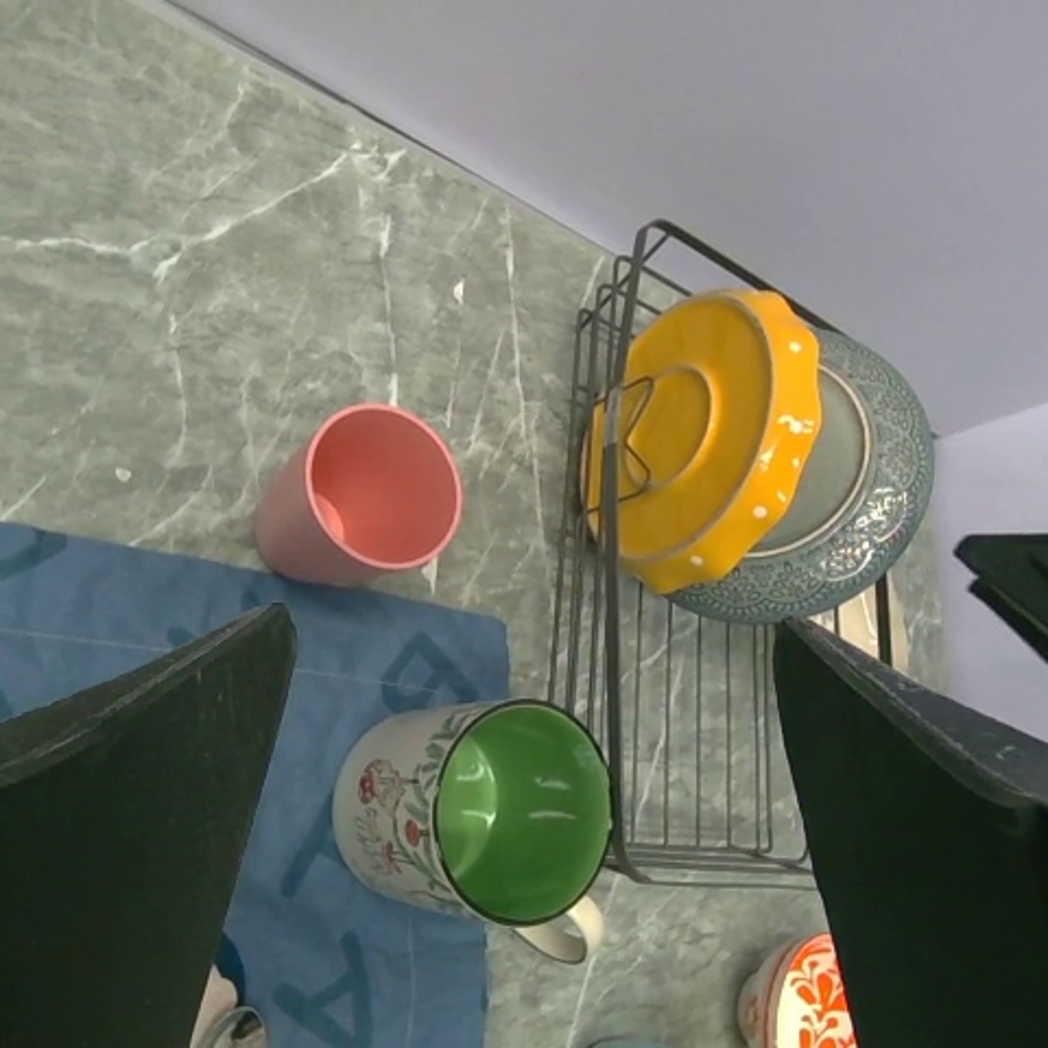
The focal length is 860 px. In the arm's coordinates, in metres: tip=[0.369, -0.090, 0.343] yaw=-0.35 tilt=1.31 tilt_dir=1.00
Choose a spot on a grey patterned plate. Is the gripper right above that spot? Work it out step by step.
Grey patterned plate: pixel (861, 501)
Spot straight below the gripper: (105, 752)
Error right in the image ~ 0.320 m
Error up in the image ~ 0.145 m
Image right, in the arm's axes = (cos(yaw), sin(yaw)) = (cos(-0.35), sin(-0.35)) = (0.939, -0.343)
Image up, in the arm's axes = (-sin(yaw), cos(yaw)) = (0.343, 0.939)
Move = error right * image right + error up * image up = 0.320 * (0.939, -0.343) + 0.145 * (0.343, 0.939) = (0.350, 0.026) m
Goal = tip + move = (0.369, -0.090) + (0.350, 0.026) = (0.719, -0.064) m
Distance to move = sqrt(0.350**2 + 0.026**2) = 0.351 m
Lined up (within 0.02 m)? 0.351 >= 0.02, so no
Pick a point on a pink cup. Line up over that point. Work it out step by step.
Pink cup: pixel (361, 507)
Spot straight below the gripper: (105, 752)
Error right in the image ~ 0.097 m
Error up in the image ~ 0.133 m
Image right, in the arm's axes = (cos(yaw), sin(yaw)) = (cos(-0.35), sin(-0.35)) = (0.939, -0.343)
Image up, in the arm's axes = (-sin(yaw), cos(yaw)) = (0.343, 0.939)
Move = error right * image right + error up * image up = 0.097 * (0.939, -0.343) + 0.133 * (0.343, 0.939) = (0.137, 0.092) m
Goal = tip + move = (0.369, -0.090) + (0.137, 0.092) = (0.506, 0.002) m
Distance to move = sqrt(0.137**2 + 0.092**2) = 0.165 m
Lined up before the move (within 0.02 m)? 0.165 >= 0.02, so no
